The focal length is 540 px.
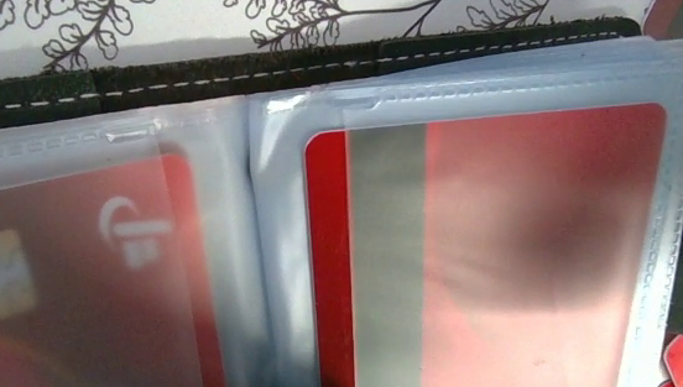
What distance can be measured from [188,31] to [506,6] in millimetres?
56

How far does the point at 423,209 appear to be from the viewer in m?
0.083

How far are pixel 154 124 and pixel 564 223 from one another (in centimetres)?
6.5

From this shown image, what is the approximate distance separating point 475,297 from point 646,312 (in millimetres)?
34

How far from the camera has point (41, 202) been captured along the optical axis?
62 millimetres

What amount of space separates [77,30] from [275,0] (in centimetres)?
2.8

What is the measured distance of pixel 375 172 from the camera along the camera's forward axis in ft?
0.258

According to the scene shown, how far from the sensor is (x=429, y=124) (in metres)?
0.079

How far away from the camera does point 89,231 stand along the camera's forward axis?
0.065 meters

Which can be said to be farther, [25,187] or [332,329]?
[332,329]

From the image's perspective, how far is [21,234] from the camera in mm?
61

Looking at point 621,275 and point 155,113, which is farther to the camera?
point 621,275

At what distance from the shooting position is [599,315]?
0.097m

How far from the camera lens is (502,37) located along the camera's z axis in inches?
3.89

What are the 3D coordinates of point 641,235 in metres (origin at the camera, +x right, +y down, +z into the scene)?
(0.050, 0.007, 0.093)

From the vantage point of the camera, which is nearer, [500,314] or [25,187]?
[25,187]

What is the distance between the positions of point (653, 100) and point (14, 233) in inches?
3.57

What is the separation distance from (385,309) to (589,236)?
0.036 metres

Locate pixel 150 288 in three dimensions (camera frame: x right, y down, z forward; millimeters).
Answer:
(-27, 13, 72)

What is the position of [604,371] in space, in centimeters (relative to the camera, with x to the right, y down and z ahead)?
(4.9, 3.3, 10.2)

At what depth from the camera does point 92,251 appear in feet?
0.217
